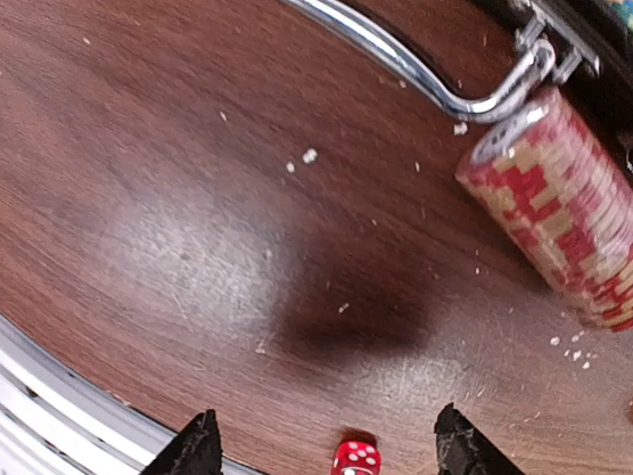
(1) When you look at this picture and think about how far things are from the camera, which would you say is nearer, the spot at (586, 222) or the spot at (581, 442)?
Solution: the spot at (586, 222)
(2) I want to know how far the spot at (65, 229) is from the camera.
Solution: 13.3 centimeters
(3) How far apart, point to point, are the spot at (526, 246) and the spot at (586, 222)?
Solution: 1.9 centimeters
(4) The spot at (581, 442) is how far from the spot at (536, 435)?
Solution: 3.0 centimeters
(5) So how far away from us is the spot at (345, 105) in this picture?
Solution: 11.9 centimeters
